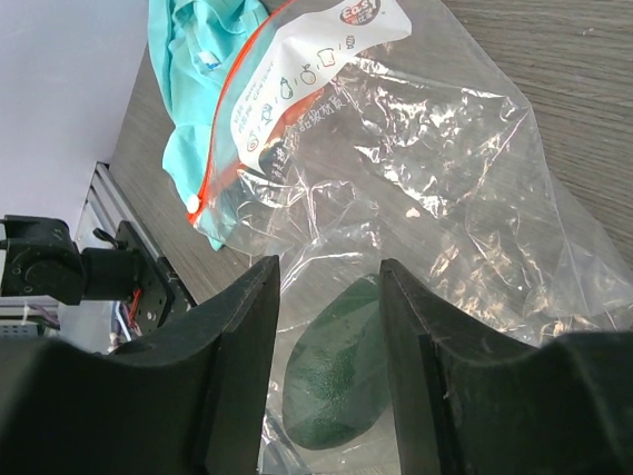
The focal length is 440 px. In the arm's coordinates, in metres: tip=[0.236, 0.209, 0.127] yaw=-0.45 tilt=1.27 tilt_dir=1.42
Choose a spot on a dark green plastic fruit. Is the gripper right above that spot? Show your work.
Dark green plastic fruit: at (336, 391)
Where the gripper would land: (483, 289)
Offset right in the image: about -0.057 m
Offset up in the image: about -0.050 m
Image right, in the arm's axes = (cos(yaw), sin(yaw)) = (cos(-0.45), sin(-0.45)) = (0.900, -0.435)
Image up, in the arm's axes = (-sin(yaw), cos(yaw)) = (0.435, 0.900)
Move = offset right * image right + offset up * image up = -0.057 * (0.900, -0.435) + (-0.050) * (0.435, 0.900) = (-0.073, -0.020) m
Target = tip + move = (0.236, 0.209) + (-0.073, -0.020) = (0.163, 0.189) m
Distance to move = sqrt((-0.073)^2 + (-0.020)^2) = 0.076 m
Lined up (within 0.02 m)? 0.076 >= 0.02, so no
